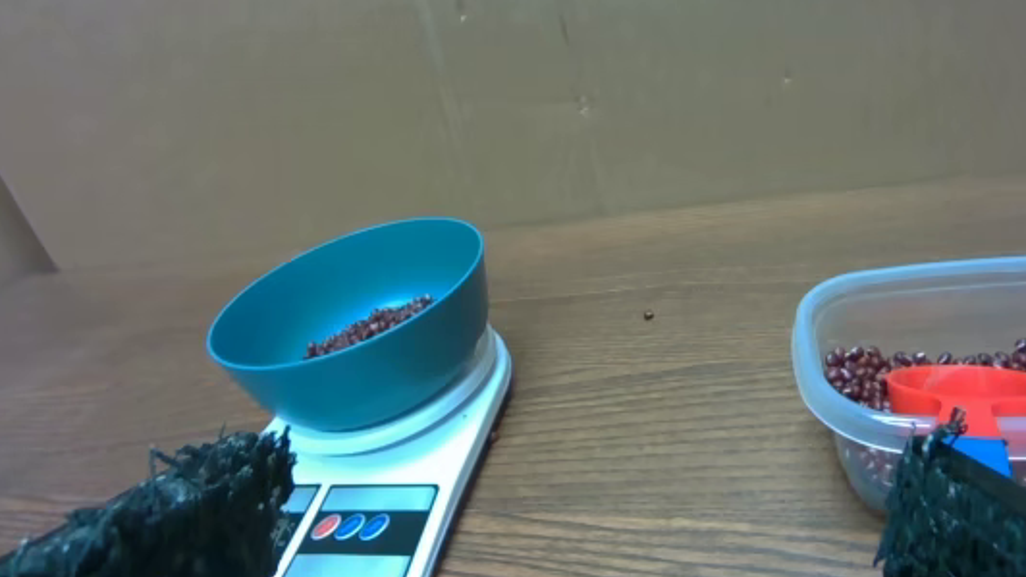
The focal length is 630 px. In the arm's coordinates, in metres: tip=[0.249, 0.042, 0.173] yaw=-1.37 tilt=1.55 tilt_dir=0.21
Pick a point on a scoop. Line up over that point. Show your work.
Scoop: pixel (978, 383)
Where the gripper would land: below the image
Offset right in the image ≈ 0.141 m
Offset up in the image ≈ 0.145 m
Image right, in the arm's axes = (cos(yaw), sin(yaw)) = (cos(-1.37), sin(-1.37)) = (0.199, -0.980)
Image up, in the arm's axes = (-sin(yaw), cos(yaw)) = (0.980, 0.199)
Move = offset right · image right + offset up · image up = 0.141 · (0.199, -0.980) + 0.145 · (0.980, 0.199) = (0.170, -0.109) m
Target = tip + move = (0.249, 0.042) + (0.170, -0.109) = (0.419, -0.067) m
Length of the move = √(0.170² + (-0.109)²) = 0.202 m
Lined up before moving (within 0.02 m)? 0.202 ≥ 0.02, so no
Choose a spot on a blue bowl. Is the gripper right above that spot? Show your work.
Blue bowl: pixel (350, 390)
Where the gripper would land: below the image
Offset right in the image ≈ -0.154 m
Offset up in the image ≈ 0.183 m
Image right, in the arm's axes = (cos(yaw), sin(yaw)) = (cos(-1.37), sin(-1.37)) = (0.199, -0.980)
Image up, in the arm's axes = (-sin(yaw), cos(yaw)) = (0.980, 0.199)
Move = offset right · image right + offset up · image up = -0.154 · (0.199, -0.980) + 0.183 · (0.980, 0.199) = (0.149, 0.187) m
Target = tip + move = (0.249, 0.042) + (0.149, 0.187) = (0.398, 0.229) m
Length of the move = √(0.149² + 0.187²) = 0.239 m
Lined up (within 0.02 m)? 0.239 ≥ 0.02, so no
